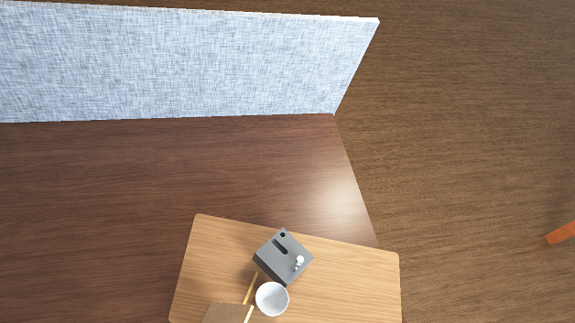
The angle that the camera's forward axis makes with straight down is 37 deg.
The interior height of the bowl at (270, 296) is 4.3 cm.
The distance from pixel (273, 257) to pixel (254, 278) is 8.2 cm.
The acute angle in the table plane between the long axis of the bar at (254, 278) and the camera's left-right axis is 70 deg.
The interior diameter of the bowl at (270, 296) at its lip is 8.8 cm.
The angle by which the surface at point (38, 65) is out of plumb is 0 deg.
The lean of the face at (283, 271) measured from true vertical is 89 deg.
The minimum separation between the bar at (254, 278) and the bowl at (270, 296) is 2.5 cm.
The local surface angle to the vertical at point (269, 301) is 89 deg.
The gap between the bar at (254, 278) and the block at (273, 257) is 1.5 cm.
